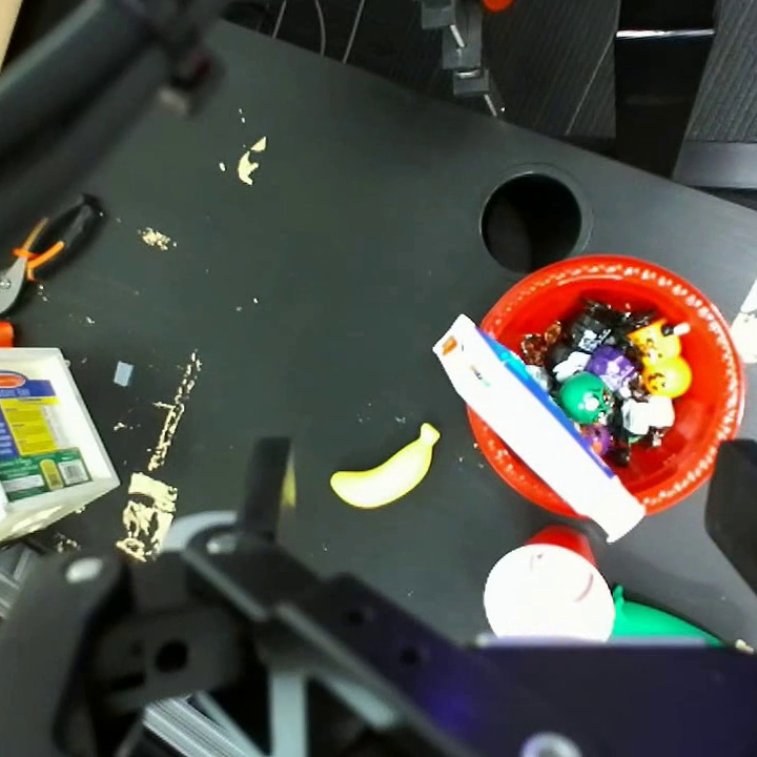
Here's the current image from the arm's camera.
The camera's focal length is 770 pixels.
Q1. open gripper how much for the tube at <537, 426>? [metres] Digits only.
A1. 0.041

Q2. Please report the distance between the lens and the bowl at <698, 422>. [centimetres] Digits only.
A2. 50.5

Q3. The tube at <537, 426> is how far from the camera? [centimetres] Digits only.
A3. 49.9

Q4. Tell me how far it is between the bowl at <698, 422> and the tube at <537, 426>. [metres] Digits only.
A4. 0.107

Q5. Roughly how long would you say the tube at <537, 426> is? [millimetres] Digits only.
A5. 173

